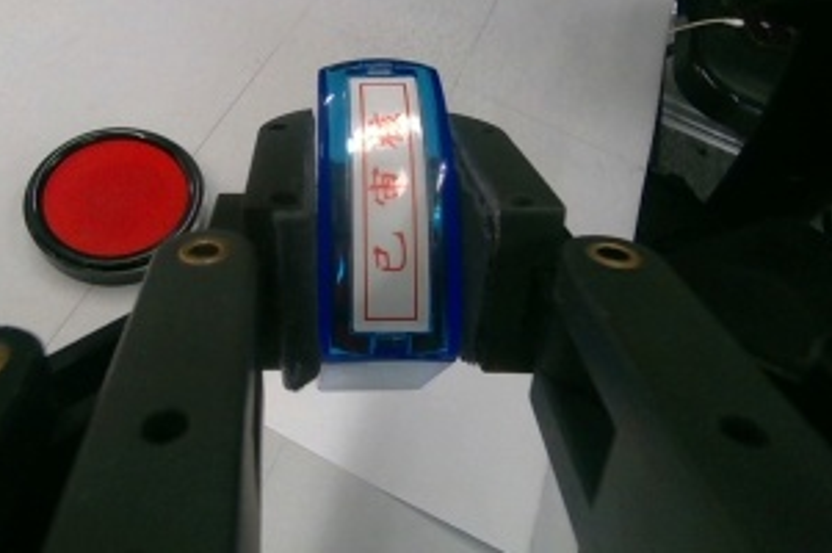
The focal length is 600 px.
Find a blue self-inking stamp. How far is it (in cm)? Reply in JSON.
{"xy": [388, 228], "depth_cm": 9.7}
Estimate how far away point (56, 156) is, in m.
0.24
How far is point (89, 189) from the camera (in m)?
0.24
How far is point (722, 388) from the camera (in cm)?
5.7
